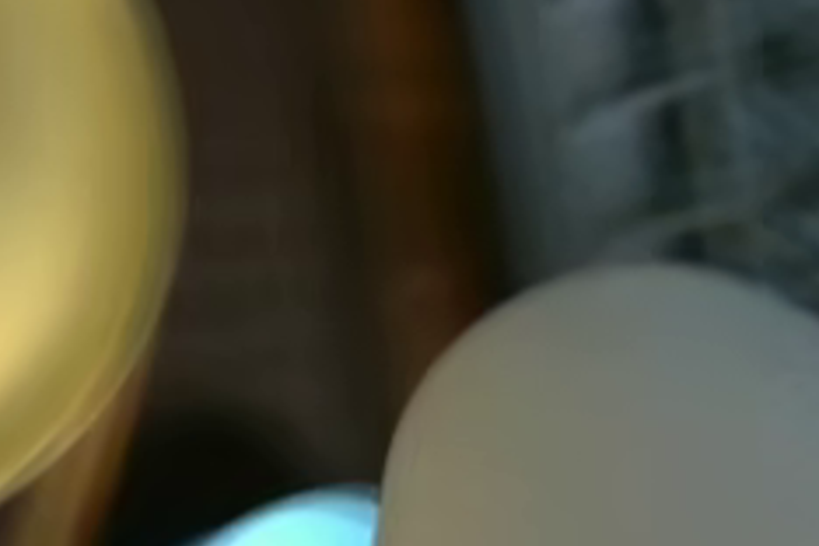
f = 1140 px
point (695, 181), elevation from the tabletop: 77 mm.
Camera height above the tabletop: 256 mm.
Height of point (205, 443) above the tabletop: 0 mm.
